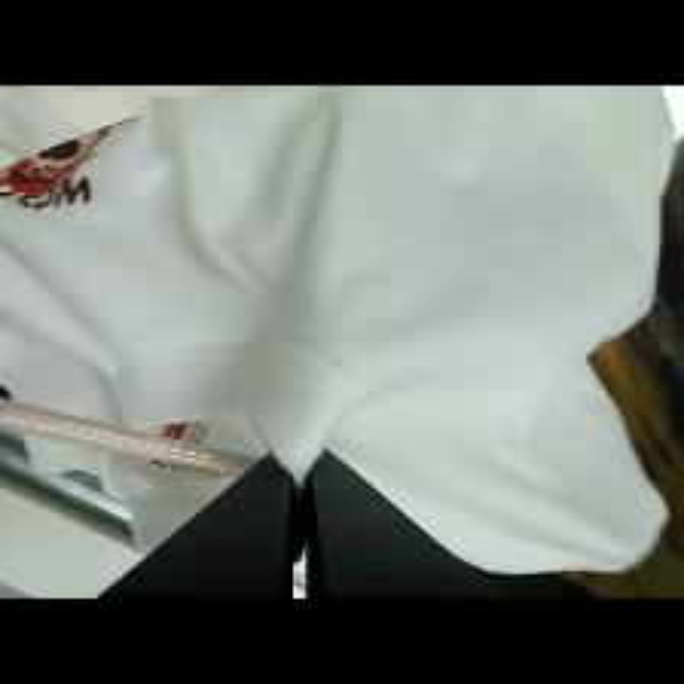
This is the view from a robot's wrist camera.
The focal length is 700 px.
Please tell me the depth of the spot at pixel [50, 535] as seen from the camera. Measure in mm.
Around 470 millimeters.
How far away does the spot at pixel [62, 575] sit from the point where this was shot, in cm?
Approximately 47.3 centimeters.
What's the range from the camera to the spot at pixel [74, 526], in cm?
Close to 46.9 centimeters.
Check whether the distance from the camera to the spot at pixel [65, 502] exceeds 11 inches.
yes
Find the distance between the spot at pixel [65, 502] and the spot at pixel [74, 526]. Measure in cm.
Straight line: 1.7 centimeters.
